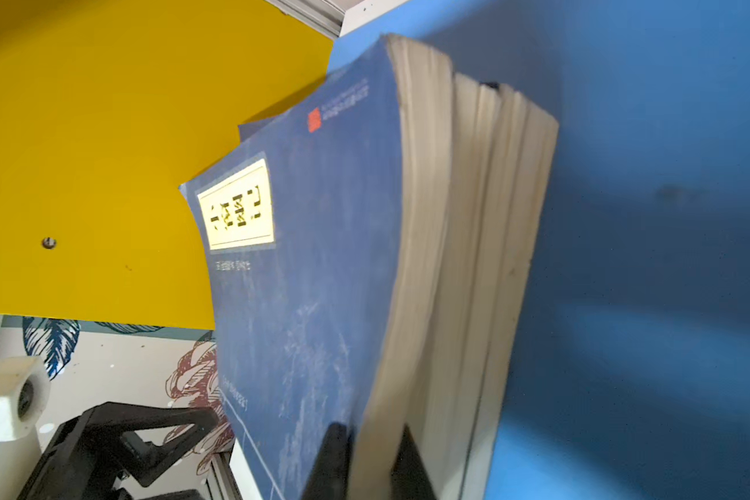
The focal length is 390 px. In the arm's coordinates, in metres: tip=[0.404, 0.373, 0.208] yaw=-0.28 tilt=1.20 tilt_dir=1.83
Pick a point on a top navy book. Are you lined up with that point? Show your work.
Top navy book: at (314, 269)
Where the gripper would land, going straight down: (453, 438)
Gap right in the image ≈ -0.013 m
Gap up in the image ≈ 0.043 m
Image right, in the arm's axes = (cos(yaw), sin(yaw)) = (cos(-0.28), sin(-0.28)) = (0.961, -0.276)
Image up, in the arm's axes = (-sin(yaw), cos(yaw)) = (0.276, 0.961)
Move = gap right × image right + gap up × image up = -0.013 × (0.961, -0.276) + 0.043 × (0.276, 0.961) = (-0.001, 0.045) m
New position = tip + move = (0.404, 0.373) + (-0.001, 0.045) = (0.403, 0.418) m
Length of the move = √((-0.001)² + 0.045²) = 0.045 m
Lined up (within 0.02 m)? 0.045 ≥ 0.02, so no
